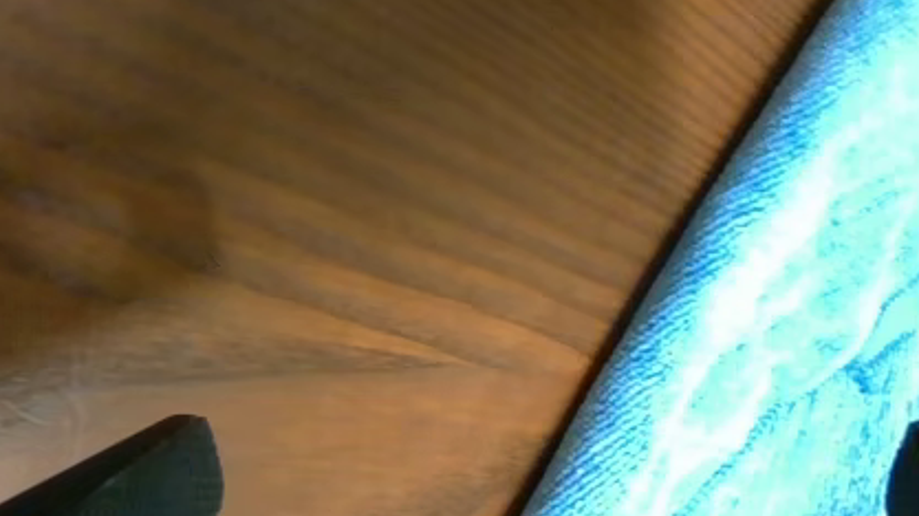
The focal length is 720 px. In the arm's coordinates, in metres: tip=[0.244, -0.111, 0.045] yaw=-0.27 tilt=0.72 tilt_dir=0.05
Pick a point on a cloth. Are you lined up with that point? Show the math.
Cloth: pixel (710, 495)
Where the gripper would land if it went straight down: (345, 314)
Error right in the image: about 0.108 m
Error up in the image: about -0.084 m
Image right, in the arm's axes = (cos(yaw), sin(yaw)) = (cos(-0.27), sin(-0.27)) = (0.964, -0.267)
Image up, in the arm's axes = (-sin(yaw), cos(yaw)) = (0.267, 0.964)
Move = error right * image right + error up * image up = 0.108 * (0.964, -0.267) + (-0.084) * (0.267, 0.964) = (0.082, -0.110) m
New position = tip + move = (0.244, -0.111) + (0.082, -0.110) = (0.326, -0.221) m
Distance to move = sqrt(0.082^2 + (-0.110)^2) = 0.137 m
Lined up (within 0.02 m)? 0.137 >= 0.02, so no
